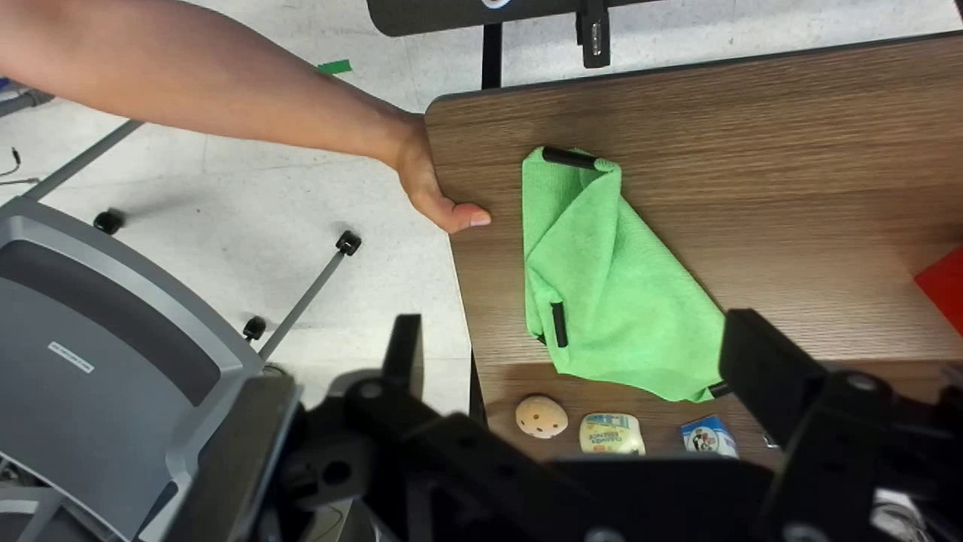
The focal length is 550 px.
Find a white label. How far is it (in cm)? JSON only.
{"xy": [55, 347], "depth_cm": 89.0}
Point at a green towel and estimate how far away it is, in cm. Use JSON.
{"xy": [613, 290], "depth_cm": 51.2}
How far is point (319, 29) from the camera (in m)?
1.182
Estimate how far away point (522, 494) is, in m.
0.078
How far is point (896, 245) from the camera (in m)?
0.455
